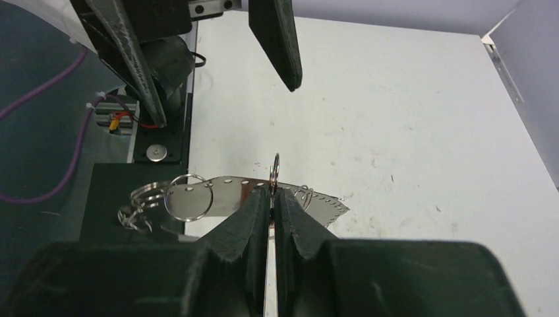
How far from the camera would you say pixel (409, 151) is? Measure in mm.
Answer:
The depth is 536 mm.
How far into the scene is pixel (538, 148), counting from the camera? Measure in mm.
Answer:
It's about 611 mm away.
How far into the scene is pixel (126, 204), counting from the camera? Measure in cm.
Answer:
About 39.9 cm.
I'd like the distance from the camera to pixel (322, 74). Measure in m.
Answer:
0.581 m from the camera.
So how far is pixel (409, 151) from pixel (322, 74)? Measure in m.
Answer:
Estimated: 0.227 m.
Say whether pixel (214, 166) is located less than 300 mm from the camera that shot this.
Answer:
no
